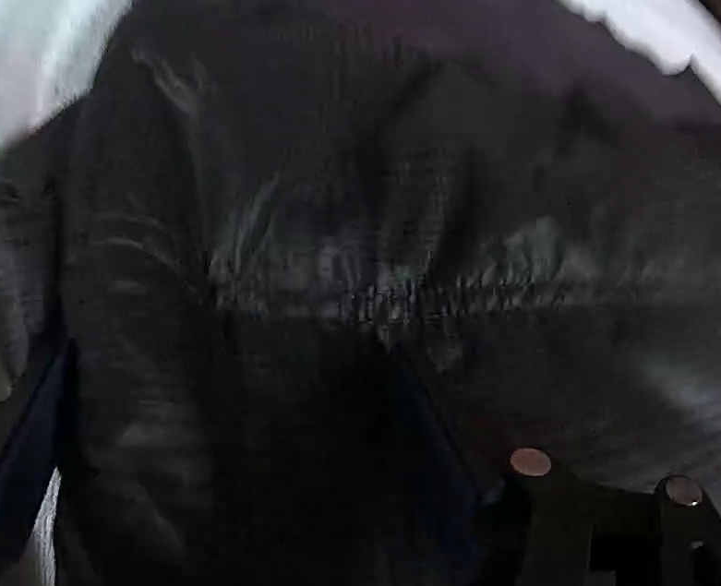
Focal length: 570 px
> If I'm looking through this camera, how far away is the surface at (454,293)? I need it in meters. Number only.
0.150
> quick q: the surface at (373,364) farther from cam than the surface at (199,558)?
yep
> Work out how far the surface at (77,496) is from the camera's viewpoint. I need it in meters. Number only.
0.098
